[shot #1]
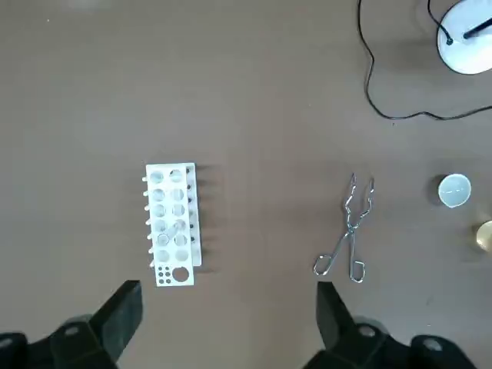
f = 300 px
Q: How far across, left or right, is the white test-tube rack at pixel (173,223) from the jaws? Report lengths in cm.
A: Should be 13 centimetres left.
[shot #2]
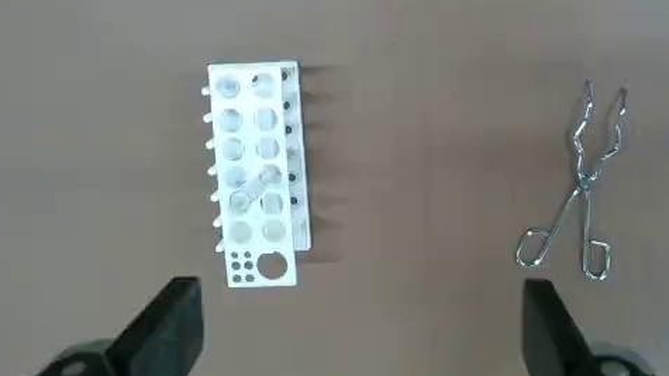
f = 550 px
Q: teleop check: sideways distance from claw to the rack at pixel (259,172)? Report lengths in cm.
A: About 13 centimetres left, I think.
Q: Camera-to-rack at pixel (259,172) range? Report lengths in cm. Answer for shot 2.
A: Somewhere near 53 centimetres.
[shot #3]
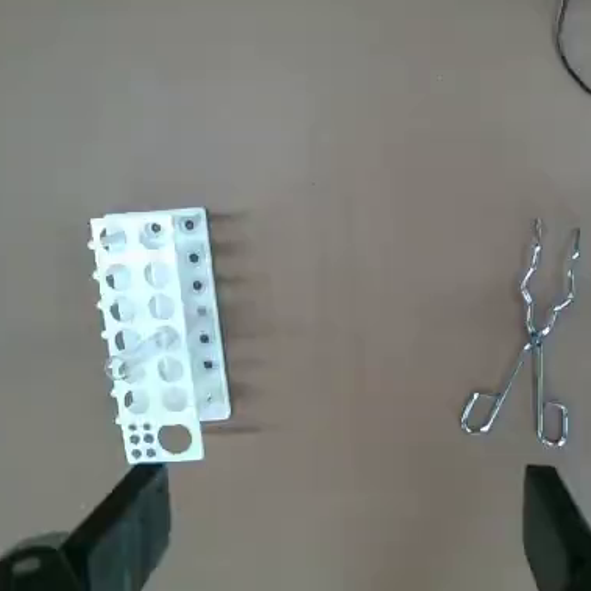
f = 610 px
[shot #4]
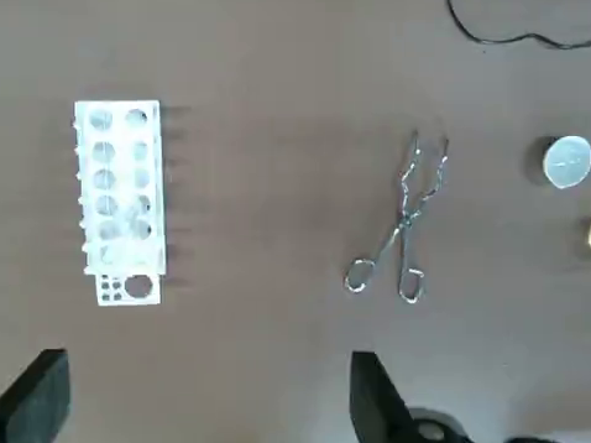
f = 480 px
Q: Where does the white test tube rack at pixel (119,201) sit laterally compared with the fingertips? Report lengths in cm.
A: My estimate is 12 centimetres left.
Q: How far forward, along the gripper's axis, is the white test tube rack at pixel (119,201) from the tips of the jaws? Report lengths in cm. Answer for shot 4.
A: Around 36 centimetres to go.
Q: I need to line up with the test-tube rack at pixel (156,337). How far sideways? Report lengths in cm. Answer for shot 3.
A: 19 centimetres left, approximately.
